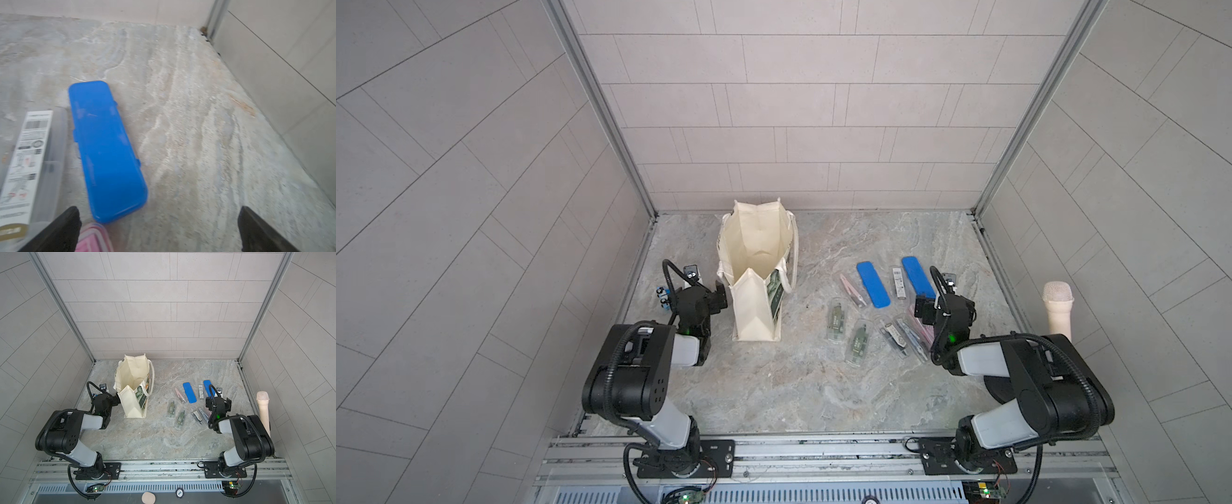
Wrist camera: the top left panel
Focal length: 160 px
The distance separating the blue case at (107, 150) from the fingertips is 9.0 cm.
